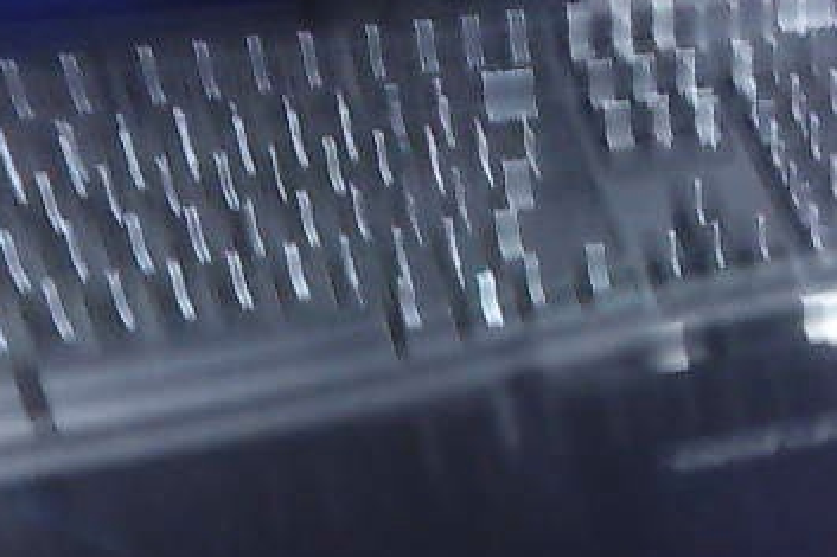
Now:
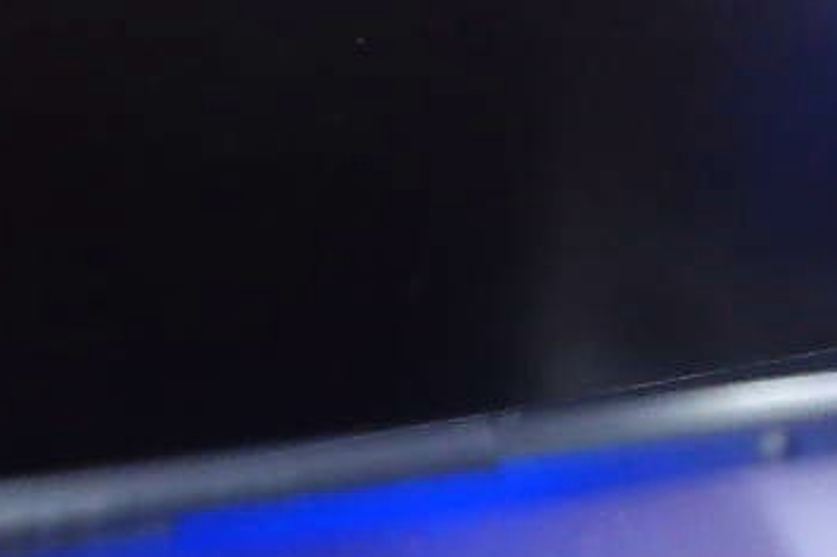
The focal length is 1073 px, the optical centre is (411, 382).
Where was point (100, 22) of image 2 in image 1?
out of view
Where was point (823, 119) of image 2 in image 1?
out of view
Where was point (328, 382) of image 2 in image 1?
out of view
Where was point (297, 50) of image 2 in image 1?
out of view
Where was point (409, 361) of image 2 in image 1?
out of view
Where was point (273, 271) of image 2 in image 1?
out of view
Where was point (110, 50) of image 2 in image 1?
out of view
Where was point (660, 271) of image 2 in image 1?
out of view
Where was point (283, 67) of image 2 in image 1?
out of view
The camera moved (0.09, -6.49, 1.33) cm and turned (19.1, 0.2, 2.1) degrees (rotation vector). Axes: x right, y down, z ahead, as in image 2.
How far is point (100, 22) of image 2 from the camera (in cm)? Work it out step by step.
Match in image 1: out of view, so can't triangulate
Depth by eye ≈ 26.0 cm
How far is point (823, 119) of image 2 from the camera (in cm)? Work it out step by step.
Match in image 1: out of view, so can't triangulate
Depth by eye ≈ 36.9 cm
